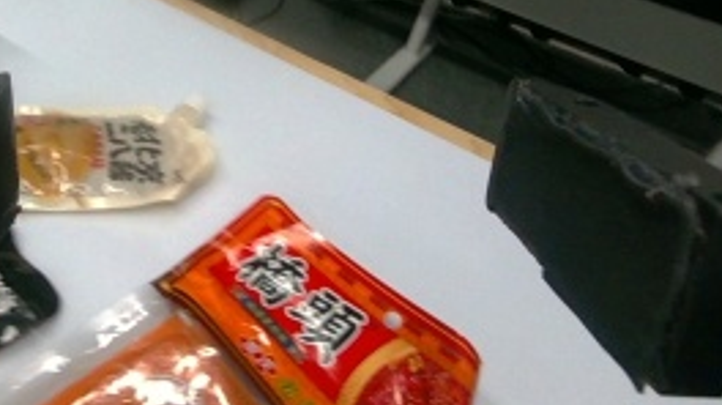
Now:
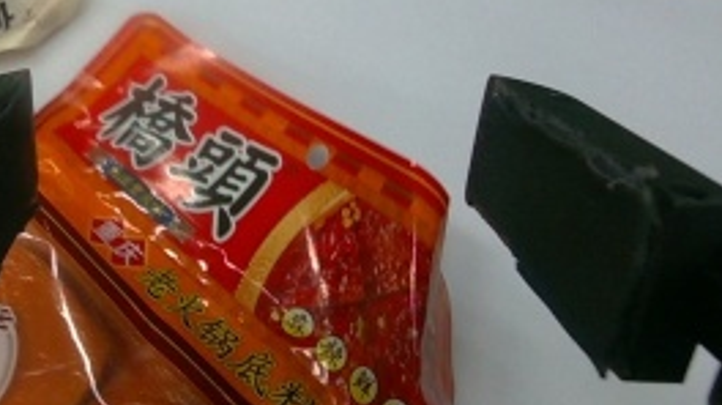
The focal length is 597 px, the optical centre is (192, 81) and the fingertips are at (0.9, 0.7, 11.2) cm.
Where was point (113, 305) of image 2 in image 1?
[259, 397]
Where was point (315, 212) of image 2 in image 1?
[390, 357]
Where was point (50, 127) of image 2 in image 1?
[204, 265]
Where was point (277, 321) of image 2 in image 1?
out of view
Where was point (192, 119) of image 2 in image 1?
[304, 278]
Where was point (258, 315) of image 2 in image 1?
out of view
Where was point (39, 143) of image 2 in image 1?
[197, 276]
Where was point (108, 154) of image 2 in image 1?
[245, 292]
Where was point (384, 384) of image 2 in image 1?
out of view
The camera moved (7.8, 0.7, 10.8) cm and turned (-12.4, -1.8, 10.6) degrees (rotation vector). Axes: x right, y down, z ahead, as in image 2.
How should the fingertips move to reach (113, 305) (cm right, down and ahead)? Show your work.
Match in image 1: (259, 397)
Lens distortion: small
Corrected for the turn = (259, 397) rotated by (12.4, 1.8, -10.6) degrees = (313, 231)
Disparity in x = 313 - 113 = 200 px
Pixels from centre = 313 - 192 = 121 px
Depth = (focal length · move right - pixels from centre · move ahead) / disparity = (597 · 7.8 - 121 · 10.8) / 200 = (4656.6 - 1306.8) / 200 = 3349.8 / 200 = 16.7 cm
Right of the camera = (x - centre x) · depth / focal length = (113 - 192) · 16.7 / 597 = -2.2 cm
Down from the camera = (y - centre y) · depth / focal length = (305 - 81) · 16.7 / 597 = 6.3 cm
From the fingertips = (right, down, depth) - fingertips = (-2.2, 6.3, 16.7) - (0.9, 0.7, 11.2) = (-3.1, 5.6, 5.5) cm
Is that point where the fingertips would close? no
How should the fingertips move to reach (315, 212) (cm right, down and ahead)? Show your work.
Match in image 1: (390, 357)
Lens distortion: small
Corrected for the turn = (390, 357) rotated by (12.4, 1.8, -10.6) degrees = (431, 176)
Disparity in x = 431 - 315 = 116 px
Pixels from centre = 431 - 192 = 239 px
Depth = (focal length · move right - pixels from centre · move ahead) / disparity = (597 · 7.8 - 239 · 10.8) / 116 = (4656.6 - 2581.2) / 116 = 2075.4 / 116 = 17.9 cm
Right of the camera = (x - centre x) · depth / focal length = (315 - 192) · 17.9 / 597 = 3.7 cm
Down from the camera = (y - centre y) · depth / focal length = (212 - 81) · 17.9 / 597 = 3.9 cm
From the fingertips = (right, down, depth) - fingertips = (3.7, 3.9, 17.9) - (0.9, 0.7, 11.2) = (2.8, 3.2, 6.7) cm
Is that point where the fingertips would close? no
